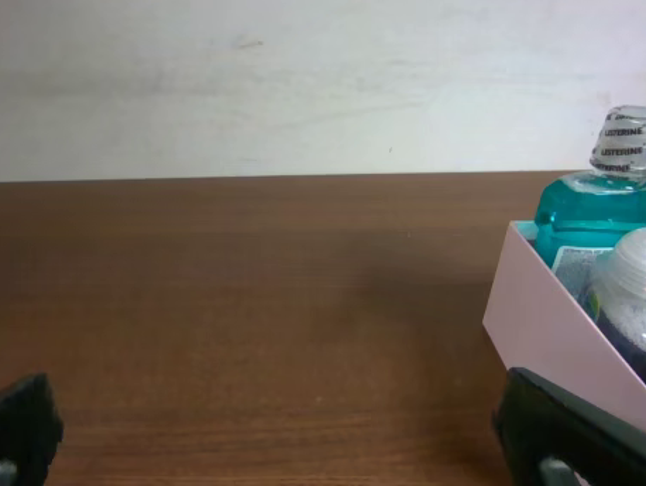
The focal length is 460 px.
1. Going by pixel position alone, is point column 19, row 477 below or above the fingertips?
In the image, point column 19, row 477 is below the fingertips.
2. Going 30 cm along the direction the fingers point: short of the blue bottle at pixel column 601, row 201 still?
Nope.
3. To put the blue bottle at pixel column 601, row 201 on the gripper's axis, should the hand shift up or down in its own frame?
It's down in the gripper's frame.
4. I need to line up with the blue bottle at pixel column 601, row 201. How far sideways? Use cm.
Around 18.8 cm right.
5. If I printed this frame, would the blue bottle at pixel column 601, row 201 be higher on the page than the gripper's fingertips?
Yep.
